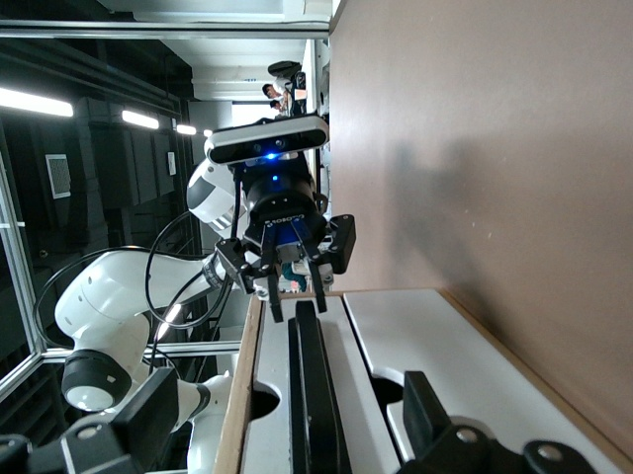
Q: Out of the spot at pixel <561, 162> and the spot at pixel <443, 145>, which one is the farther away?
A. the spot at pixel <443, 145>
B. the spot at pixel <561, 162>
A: A
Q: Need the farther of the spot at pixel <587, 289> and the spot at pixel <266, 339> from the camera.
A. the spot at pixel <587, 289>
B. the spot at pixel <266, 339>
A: B
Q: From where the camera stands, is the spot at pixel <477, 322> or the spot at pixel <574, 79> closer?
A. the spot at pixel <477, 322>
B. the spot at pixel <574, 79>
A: B
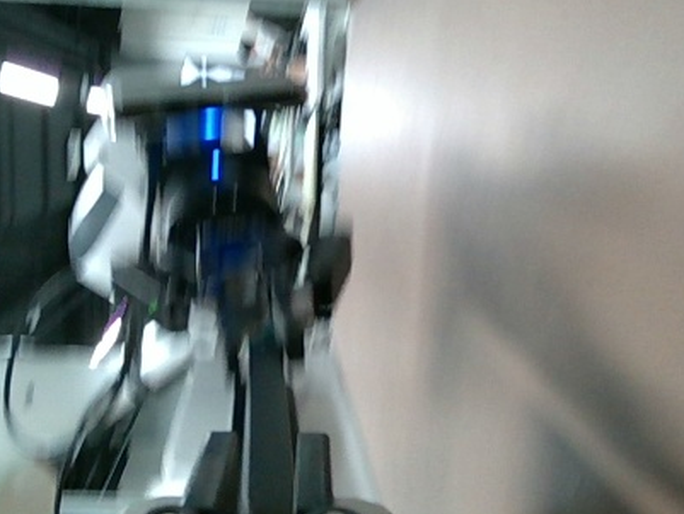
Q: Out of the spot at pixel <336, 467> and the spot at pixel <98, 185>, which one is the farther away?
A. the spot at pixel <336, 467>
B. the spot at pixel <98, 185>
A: B
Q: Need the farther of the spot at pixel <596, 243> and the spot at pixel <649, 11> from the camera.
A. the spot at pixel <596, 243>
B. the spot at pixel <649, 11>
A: A
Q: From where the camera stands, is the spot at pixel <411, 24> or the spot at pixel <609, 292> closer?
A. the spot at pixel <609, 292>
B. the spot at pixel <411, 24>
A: A
